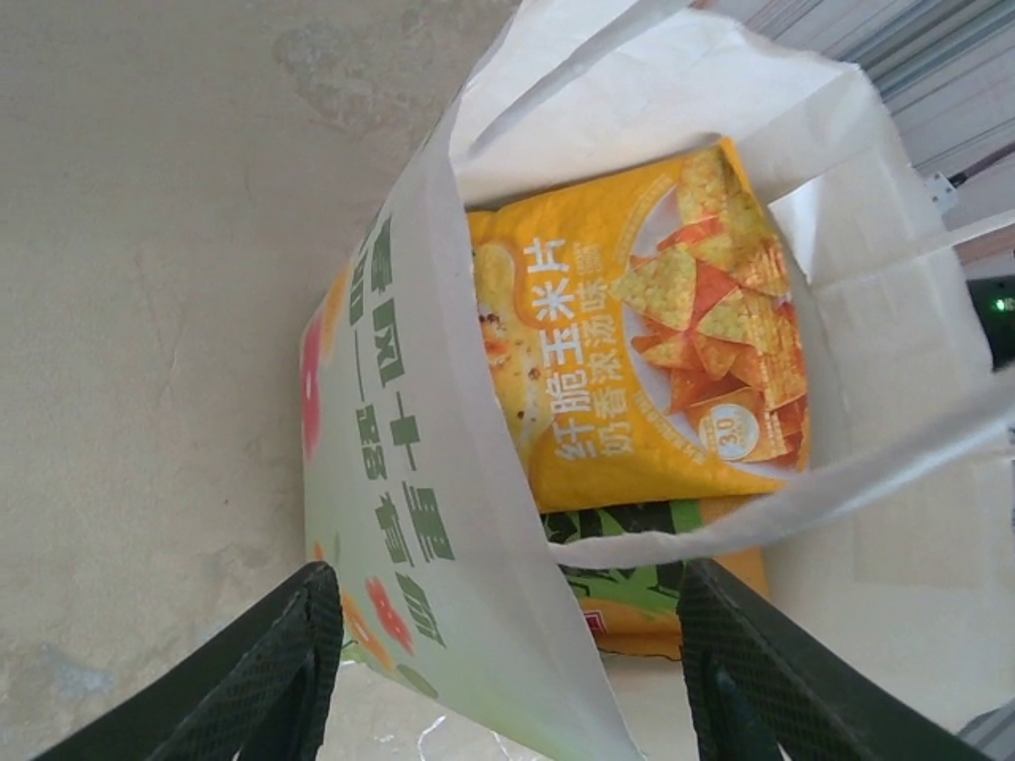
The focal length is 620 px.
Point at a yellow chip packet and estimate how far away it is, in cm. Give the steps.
Location: (631, 289)
Opposite edges: (599, 179), (687, 497)
Size in pixels = √((687 - 599)² + (497 - 179)²) = 330 px
Physical size ≈ 12.8 cm
Depth = focal length × physical size / size in pixels = 620 × 12.8 / 330 = 24.0 cm
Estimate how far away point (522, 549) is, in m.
0.119
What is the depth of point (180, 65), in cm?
35.4
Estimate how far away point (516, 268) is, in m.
0.249
